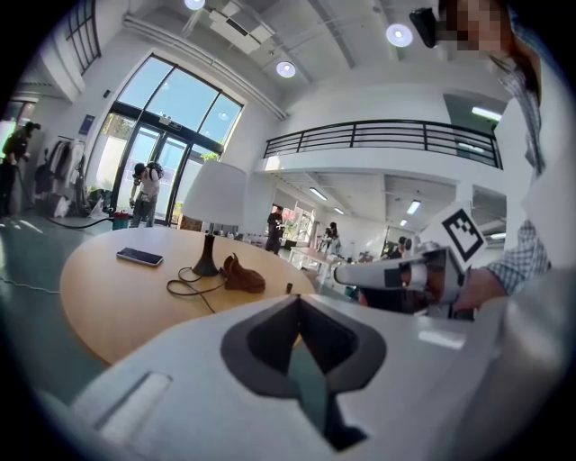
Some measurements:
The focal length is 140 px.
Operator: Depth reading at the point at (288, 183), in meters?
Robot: approximately 5.31 meters
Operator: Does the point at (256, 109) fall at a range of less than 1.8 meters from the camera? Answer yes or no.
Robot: no
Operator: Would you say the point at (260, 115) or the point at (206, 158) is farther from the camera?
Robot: the point at (260, 115)
